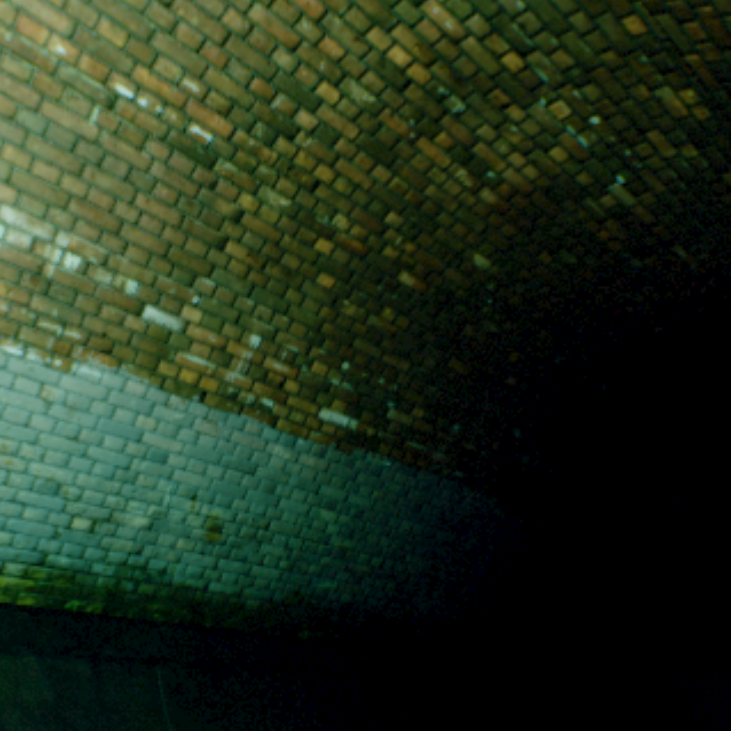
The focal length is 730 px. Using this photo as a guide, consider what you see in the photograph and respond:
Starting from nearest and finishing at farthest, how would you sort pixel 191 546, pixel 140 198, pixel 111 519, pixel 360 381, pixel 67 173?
pixel 67 173
pixel 140 198
pixel 111 519
pixel 191 546
pixel 360 381

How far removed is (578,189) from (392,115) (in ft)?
4.69

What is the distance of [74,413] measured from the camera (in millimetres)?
4189

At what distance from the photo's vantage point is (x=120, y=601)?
4641mm

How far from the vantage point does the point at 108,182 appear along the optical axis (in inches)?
156

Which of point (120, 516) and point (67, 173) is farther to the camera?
point (120, 516)

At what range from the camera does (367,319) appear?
5.33 metres

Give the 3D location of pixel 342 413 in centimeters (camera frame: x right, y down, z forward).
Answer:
(-19, 38, 549)

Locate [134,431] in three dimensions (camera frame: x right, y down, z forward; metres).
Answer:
(-1.46, 0.43, 4.46)

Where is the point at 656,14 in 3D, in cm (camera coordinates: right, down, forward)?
(125, -151, 367)

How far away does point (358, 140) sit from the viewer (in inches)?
176

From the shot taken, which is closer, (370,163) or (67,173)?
(67,173)

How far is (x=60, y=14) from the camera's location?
11.4 feet

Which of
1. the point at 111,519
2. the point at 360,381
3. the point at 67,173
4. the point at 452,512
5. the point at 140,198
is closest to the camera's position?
the point at 67,173

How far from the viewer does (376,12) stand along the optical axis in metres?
3.87

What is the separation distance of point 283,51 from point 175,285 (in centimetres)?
138

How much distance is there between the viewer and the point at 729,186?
5066mm

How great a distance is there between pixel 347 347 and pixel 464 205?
1206 mm

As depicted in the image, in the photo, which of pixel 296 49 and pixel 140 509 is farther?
pixel 140 509

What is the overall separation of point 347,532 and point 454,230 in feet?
8.02

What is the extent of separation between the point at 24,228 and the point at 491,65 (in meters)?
2.60

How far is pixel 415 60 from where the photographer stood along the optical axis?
414 cm

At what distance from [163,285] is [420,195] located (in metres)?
1.72
